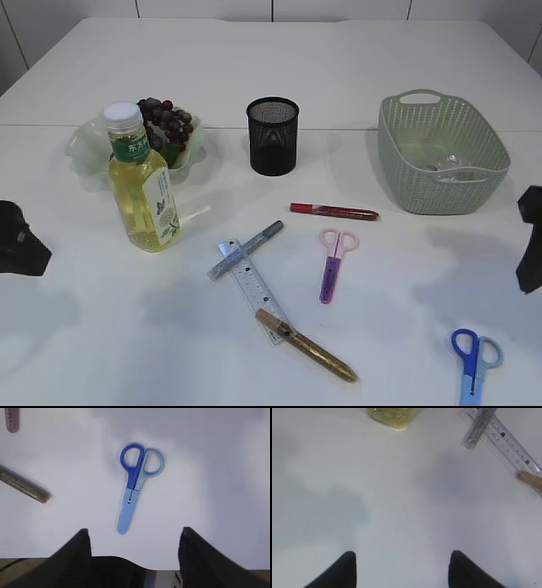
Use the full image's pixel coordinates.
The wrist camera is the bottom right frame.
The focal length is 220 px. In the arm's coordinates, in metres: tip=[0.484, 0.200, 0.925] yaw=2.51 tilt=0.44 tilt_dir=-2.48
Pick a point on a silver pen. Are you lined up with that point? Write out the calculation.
Silver pen: pixel (478, 428)
Where the gripper would land: (384, 539)
Gap right in the picture ≈ 0.131 m
Gap up in the picture ≈ 0.154 m
Picture right, in the arm's axes = (cos(yaw), sin(yaw)) = (cos(2.51), sin(2.51)) = (-0.807, 0.590)
Picture up, in the arm's axes = (-sin(yaw), cos(yaw)) = (-0.590, -0.807)
Move = gap right · picture right + gap up · picture up = 0.131 · (-0.807, 0.590) + 0.154 · (-0.590, -0.807) = (-0.197, -0.047) m
Goal = tip + move = (0.484, 0.200) + (-0.197, -0.047) = (0.287, 0.153) m
Length of the move = √((-0.197)² + (-0.047)²) = 0.203 m
Lined up (within 0.02 m)? 0.203 ≥ 0.02, so no
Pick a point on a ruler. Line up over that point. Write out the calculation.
Ruler: pixel (508, 444)
Where the gripper would land: (384, 539)
Gap right in the picture ≈ 0.176 m
Gap up in the picture ≈ 0.134 m
Picture right, in the arm's axes = (cos(yaw), sin(yaw)) = (cos(2.51), sin(2.51)) = (-0.807, 0.590)
Picture up, in the arm's axes = (-sin(yaw), cos(yaw)) = (-0.590, -0.807)
Move = gap right · picture right + gap up · picture up = 0.176 · (-0.807, 0.590) + 0.134 · (-0.590, -0.807) = (-0.221, -0.004) m
Goal = tip + move = (0.484, 0.200) + (-0.221, -0.004) = (0.263, 0.196) m
Length of the move = √((-0.221)² + (-0.004)²) = 0.221 m
Lined up already (within 0.02 m)? 0.221 ≥ 0.02, so no
